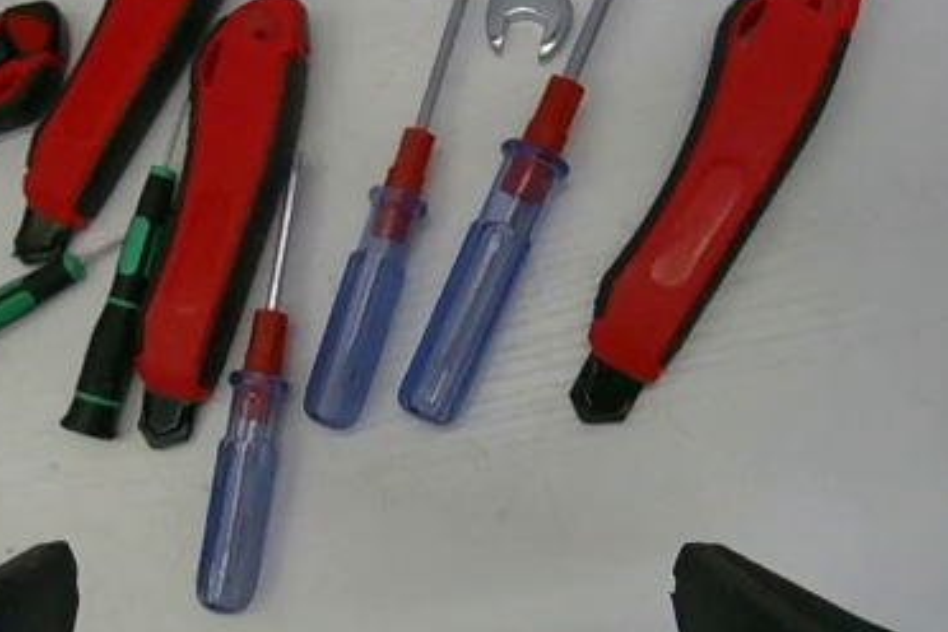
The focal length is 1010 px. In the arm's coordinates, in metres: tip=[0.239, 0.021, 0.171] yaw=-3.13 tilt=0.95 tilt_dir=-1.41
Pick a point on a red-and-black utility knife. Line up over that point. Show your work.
Red-and-black utility knife: at (786, 34)
Spot straight below the gripper: (489, 536)
Gap right in the image ≈ 0.097 m
Gap up in the image ≈ 0.151 m
Image right, in the arm's axes = (cos(yaw), sin(yaw)) = (cos(-3.13), sin(-3.13)) = (-1.000, -0.012)
Image up, in the arm's axes = (-sin(yaw), cos(yaw)) = (0.012, -1.000)
Move = gap right * image right + gap up * image up = 0.097 * (-1.000, -0.012) + 0.151 * (0.012, -1.000) = (-0.095, -0.152) m
Target = tip + move = (0.239, 0.021) + (-0.095, -0.152) = (0.144, -0.131) m
Length of the move = sqrt((-0.095)^2 + (-0.152)^2) = 0.179 m
Lined up already (within 0.02 m)? 0.179 >= 0.02, so no
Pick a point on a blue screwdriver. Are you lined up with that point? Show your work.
Blue screwdriver: at (373, 284)
Spot straight below the gripper: (489, 536)
Gap right in the image ≈ -0.034 m
Gap up in the image ≈ 0.082 m
Image right, in the arm's axes = (cos(yaw), sin(yaw)) = (cos(-3.13), sin(-3.13)) = (-1.000, -0.012)
Image up, in the arm's axes = (-sin(yaw), cos(yaw)) = (0.012, -1.000)
Move = gap right * image right + gap up * image up = -0.034 * (-1.000, -0.012) + 0.082 * (0.012, -1.000) = (0.035, -0.082) m
Target = tip + move = (0.239, 0.021) + (0.035, -0.082) = (0.274, -0.061) m
Length of the move = sqrt(0.035^2 + (-0.082)^2) = 0.089 m
Lined up (within 0.02 m)? 0.089 >= 0.02, so no
